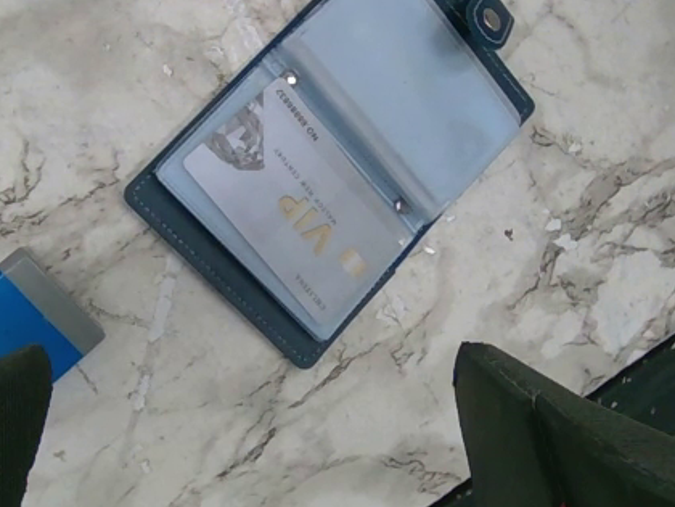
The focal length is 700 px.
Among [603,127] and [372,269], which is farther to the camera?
[603,127]

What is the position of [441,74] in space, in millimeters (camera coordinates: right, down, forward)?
(42, -74, 294)

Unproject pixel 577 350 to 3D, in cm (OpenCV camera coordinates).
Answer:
(11.5, 4.7, 34.3)

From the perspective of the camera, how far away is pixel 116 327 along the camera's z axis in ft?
0.855

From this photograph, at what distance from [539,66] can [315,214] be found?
0.133 metres

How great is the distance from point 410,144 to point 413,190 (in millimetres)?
19

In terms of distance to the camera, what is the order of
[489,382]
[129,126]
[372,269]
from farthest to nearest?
1. [372,269]
2. [129,126]
3. [489,382]

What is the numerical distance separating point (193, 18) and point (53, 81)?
5.9cm

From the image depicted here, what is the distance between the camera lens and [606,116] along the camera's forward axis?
0.344 m

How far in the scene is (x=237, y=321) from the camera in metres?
0.279

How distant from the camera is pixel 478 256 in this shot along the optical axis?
1.049ft

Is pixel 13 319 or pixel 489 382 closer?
pixel 489 382

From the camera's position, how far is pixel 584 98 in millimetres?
338

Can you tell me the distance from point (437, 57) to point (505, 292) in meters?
0.110

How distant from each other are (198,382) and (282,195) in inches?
3.19

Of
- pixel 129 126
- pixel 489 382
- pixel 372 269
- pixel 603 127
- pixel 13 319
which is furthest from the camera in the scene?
pixel 603 127

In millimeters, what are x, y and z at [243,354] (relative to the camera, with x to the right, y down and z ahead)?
(-39, 41, 280)

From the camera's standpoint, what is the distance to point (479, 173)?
0.991ft

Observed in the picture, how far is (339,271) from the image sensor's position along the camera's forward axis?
283 mm

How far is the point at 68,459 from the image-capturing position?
256 millimetres

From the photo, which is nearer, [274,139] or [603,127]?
[274,139]

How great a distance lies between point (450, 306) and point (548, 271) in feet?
0.178

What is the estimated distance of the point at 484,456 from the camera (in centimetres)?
13.3
